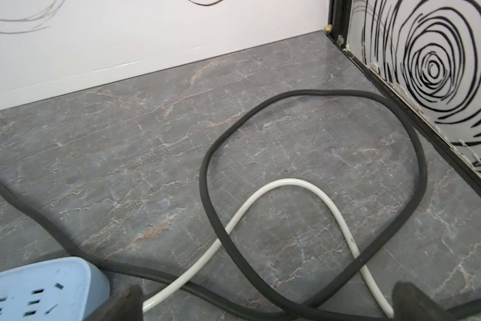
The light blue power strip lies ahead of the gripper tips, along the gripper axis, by 4.5 centimetres.
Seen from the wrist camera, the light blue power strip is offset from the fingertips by 16.7 centimetres left.
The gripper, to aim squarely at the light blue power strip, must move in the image down.
